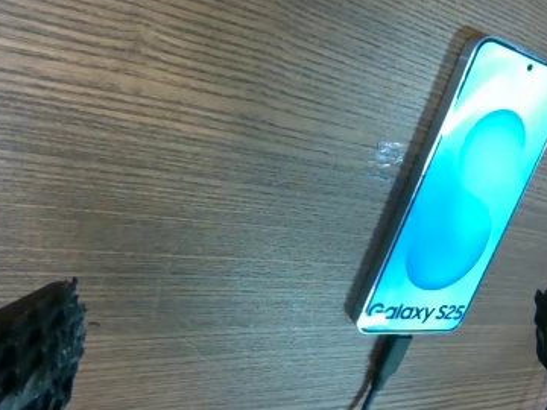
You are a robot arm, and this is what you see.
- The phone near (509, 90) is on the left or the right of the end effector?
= right
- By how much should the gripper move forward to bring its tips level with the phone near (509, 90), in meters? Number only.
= 0.134
